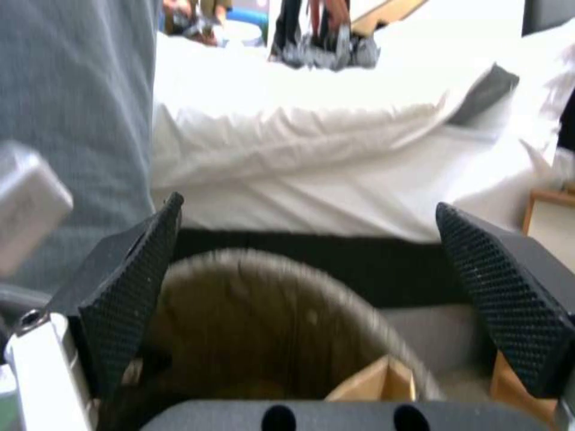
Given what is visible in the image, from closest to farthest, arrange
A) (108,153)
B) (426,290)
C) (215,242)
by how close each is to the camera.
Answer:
(108,153)
(215,242)
(426,290)

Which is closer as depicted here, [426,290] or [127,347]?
[127,347]

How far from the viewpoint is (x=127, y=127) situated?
0.289 metres

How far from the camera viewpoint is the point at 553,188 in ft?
2.329

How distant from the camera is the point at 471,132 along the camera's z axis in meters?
0.667

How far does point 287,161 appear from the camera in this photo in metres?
0.496

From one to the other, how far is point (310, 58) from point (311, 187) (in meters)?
0.185

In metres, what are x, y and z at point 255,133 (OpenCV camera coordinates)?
(-0.052, -0.097, 0.453)

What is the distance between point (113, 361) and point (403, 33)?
31.32 inches

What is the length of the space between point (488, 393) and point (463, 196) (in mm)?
431

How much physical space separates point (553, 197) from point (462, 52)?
0.310m

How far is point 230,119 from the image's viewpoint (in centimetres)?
43.8

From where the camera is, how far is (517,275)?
0.080 metres

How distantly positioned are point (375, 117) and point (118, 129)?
0.412m

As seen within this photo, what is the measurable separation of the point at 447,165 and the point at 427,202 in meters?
0.080

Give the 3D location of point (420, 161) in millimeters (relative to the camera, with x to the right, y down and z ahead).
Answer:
(277, -87, 613)

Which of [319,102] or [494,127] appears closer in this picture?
[319,102]

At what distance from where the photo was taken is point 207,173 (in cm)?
45.5

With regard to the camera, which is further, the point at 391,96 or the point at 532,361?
the point at 391,96

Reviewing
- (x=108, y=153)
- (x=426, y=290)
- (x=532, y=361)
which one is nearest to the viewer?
(x=532, y=361)

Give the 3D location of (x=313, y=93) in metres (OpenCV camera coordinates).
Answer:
(0.041, -0.154, 0.487)

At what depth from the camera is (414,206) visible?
615 mm

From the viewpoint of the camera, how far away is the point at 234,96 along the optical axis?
44.3 cm
